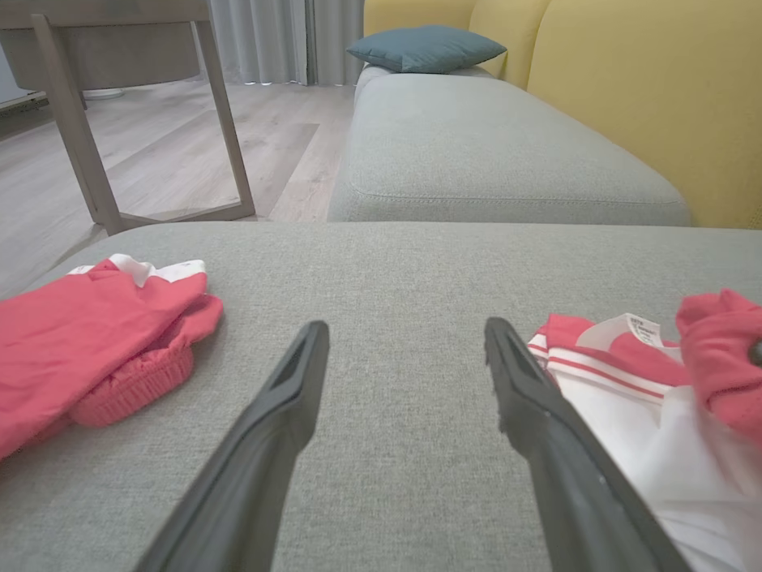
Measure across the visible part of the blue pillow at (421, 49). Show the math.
Real size ≈ 65.6 cm
Edges: (347, 49), (506, 49)
Size in the image = 506 − 347 = 159 px
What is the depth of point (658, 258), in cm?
34.3
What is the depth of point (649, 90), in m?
0.763
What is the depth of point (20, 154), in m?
1.666
